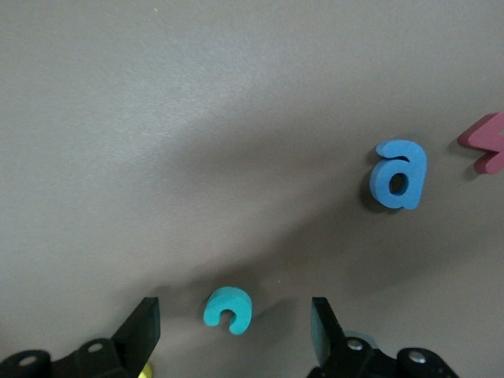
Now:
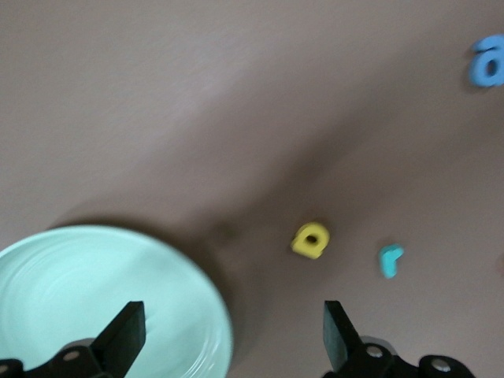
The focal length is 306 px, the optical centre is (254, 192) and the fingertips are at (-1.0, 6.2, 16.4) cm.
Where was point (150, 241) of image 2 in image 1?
out of view
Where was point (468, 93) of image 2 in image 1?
[370, 210]
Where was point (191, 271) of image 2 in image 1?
out of view
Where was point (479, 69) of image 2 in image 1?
[384, 182]
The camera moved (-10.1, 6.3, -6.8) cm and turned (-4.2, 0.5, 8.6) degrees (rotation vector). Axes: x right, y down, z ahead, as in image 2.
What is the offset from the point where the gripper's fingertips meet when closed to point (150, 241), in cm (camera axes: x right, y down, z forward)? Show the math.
Same point in image 1: out of view, so can't triangulate
Estimated depth: about 21.0 cm
Right of the camera = (x - centre x) * depth / focal length = (150 - 254) * 21.0 / 306 = -7.1 cm
Down from the camera = (y - centre y) * depth / focal length = (241 - 192) * 21.0 / 306 = 3.4 cm
Offset = (right, down, depth) - fingertips = (-7.1, 3.4, 21.0) - (-1.0, 6.2, 16.4) = (-6.1, -2.8, 4.6) cm
If I closed now, would that point be between the fingertips? no
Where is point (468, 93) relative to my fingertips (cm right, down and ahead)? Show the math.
Same point in image 1: (370, 210)
Lens distortion: small
With the camera's turn undone = (370, 210) rotated by (4.2, -0.5, -8.6) degrees = (367, 170)
Shift in x = 367 - 468 = -101 px
Pixels from centre = 367 - 254 = 113 px
Depth = (focal length * move right - pixels from centre * move ahead) / shift = (306 * (-10.1) - 113 * (-6.8)) / (-101) = (-3090.6 - (-768.4)) / (-101) = -2322.2 / (-101) = 23.0 cm
Right of the camera: about 16.3 cm
Down from the camera: about -7.5 cm
Offset = (right, down, depth) - fingertips = (16.3, -7.5, 23.0) - (-1.0, 6.2, 16.4) = (17.3, -13.7, 6.6) cm
If I closed now, would that point be between the fingertips? no
